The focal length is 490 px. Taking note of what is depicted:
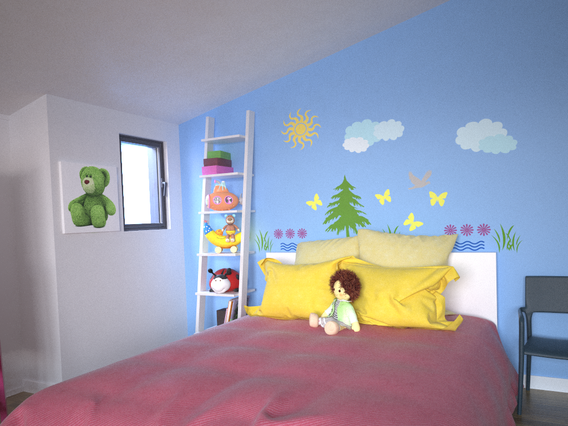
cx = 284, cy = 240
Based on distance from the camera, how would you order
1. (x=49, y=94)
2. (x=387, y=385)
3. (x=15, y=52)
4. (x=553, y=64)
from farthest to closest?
(x=49, y=94), (x=553, y=64), (x=15, y=52), (x=387, y=385)

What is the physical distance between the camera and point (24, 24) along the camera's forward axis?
222cm

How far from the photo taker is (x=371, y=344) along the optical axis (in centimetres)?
224

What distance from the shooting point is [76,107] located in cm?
311

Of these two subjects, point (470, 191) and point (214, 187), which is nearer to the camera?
point (470, 191)

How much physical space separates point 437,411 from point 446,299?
157 cm

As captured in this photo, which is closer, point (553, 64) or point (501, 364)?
point (501, 364)

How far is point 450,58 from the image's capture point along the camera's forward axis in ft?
9.86

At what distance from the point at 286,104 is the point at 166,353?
2071 millimetres

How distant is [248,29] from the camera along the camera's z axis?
2747 millimetres

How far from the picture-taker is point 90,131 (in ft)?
10.5

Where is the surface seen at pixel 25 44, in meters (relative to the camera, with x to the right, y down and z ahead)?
(-1.25, -0.95, 2.38)

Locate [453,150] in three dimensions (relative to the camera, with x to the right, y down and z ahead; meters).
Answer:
(1.04, -0.55, 3.03)

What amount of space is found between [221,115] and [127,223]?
1087 millimetres

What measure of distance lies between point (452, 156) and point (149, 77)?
1.94 m

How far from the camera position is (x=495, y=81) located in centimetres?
290

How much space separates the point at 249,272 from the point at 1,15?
2.25 m

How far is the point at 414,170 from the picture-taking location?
10.3 feet

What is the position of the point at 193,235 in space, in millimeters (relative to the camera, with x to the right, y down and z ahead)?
(-731, -37, 3984)

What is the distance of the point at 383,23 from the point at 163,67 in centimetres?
139

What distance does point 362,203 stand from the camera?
3.31m

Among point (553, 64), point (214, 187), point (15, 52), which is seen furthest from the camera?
point (214, 187)

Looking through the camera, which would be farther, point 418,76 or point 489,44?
point 418,76
